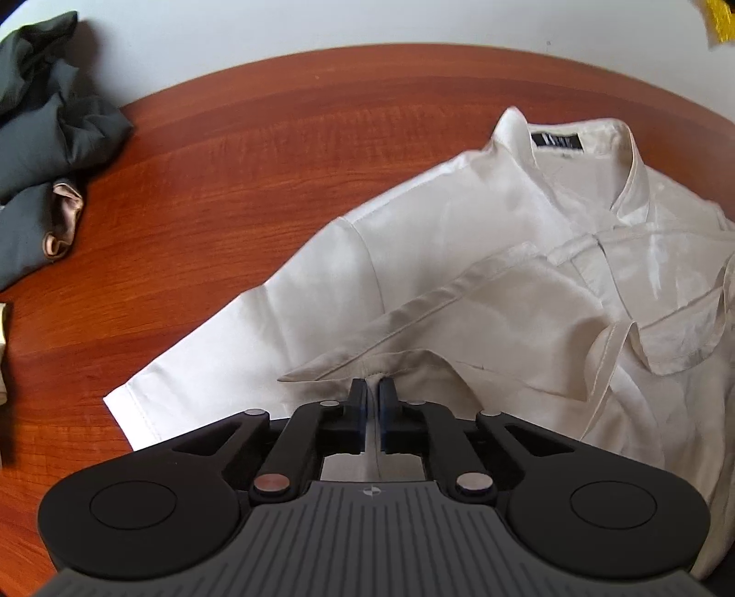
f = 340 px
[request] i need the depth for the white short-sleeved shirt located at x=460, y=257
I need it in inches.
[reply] 8.1 inches
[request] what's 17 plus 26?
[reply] 43
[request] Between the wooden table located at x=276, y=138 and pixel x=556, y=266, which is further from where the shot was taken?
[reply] the wooden table located at x=276, y=138
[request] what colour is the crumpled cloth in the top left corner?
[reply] It's dark grey.
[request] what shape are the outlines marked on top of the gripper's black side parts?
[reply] oval
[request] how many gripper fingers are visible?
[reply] two
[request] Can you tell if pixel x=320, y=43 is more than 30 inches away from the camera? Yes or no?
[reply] no
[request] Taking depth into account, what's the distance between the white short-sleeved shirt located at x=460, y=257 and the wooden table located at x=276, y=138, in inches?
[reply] 7.3 inches
